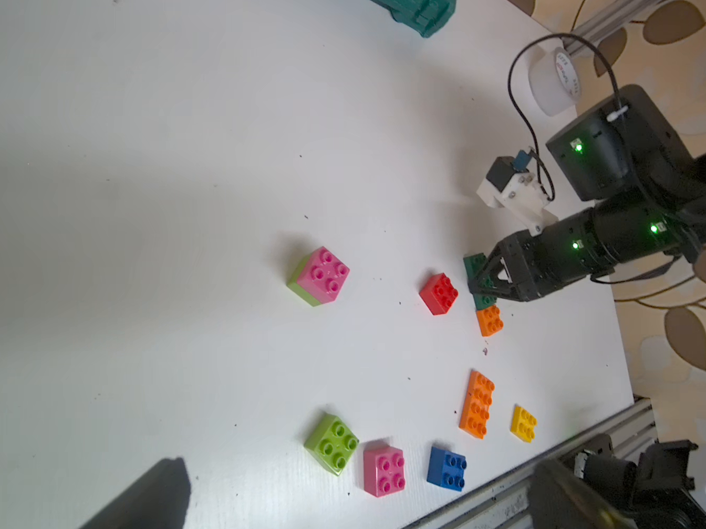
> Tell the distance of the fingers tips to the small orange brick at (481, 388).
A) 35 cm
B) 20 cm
A
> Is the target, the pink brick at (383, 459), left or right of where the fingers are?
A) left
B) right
B
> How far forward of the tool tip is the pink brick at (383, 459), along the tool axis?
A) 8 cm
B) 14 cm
B
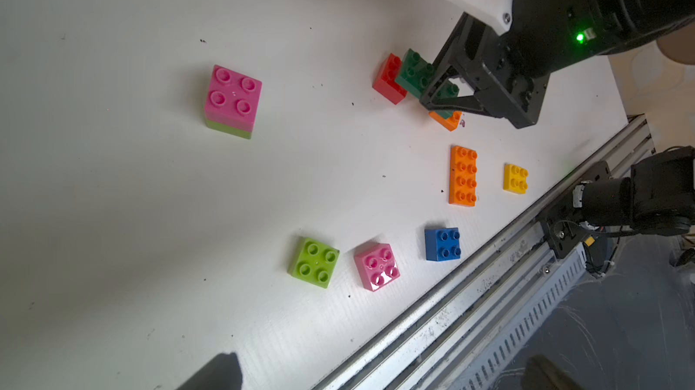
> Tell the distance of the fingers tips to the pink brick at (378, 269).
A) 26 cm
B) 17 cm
B
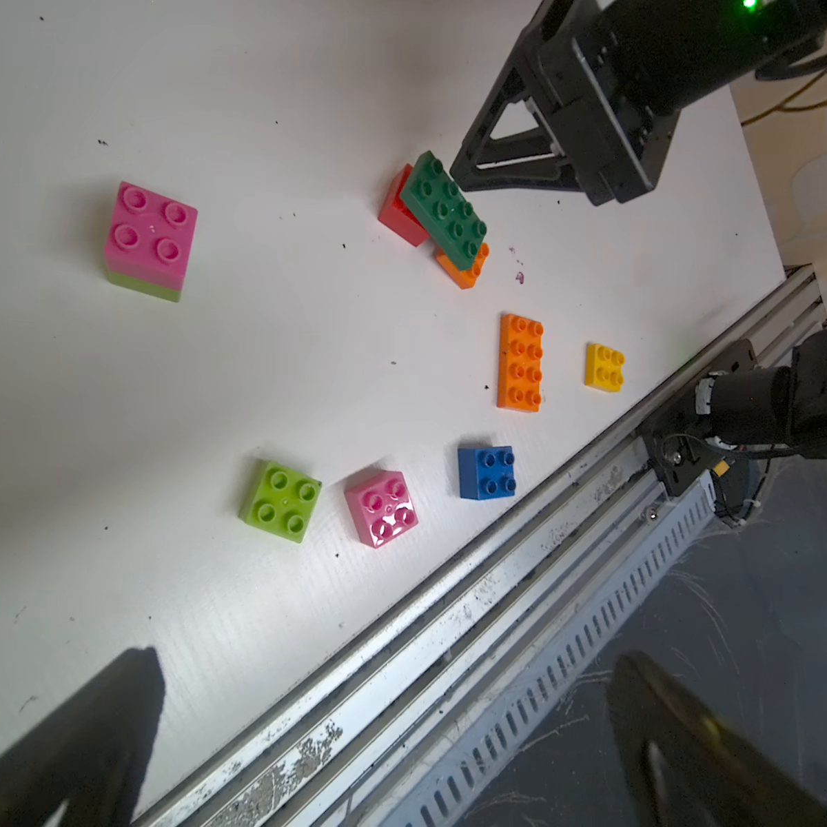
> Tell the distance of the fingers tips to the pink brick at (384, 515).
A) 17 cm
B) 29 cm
A
